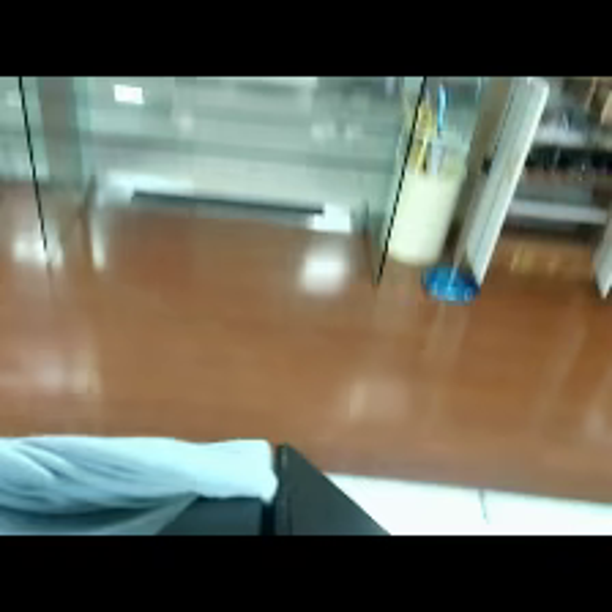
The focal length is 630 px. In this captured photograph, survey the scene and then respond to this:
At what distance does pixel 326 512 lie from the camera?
14.3 cm

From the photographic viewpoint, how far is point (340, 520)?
0.456ft
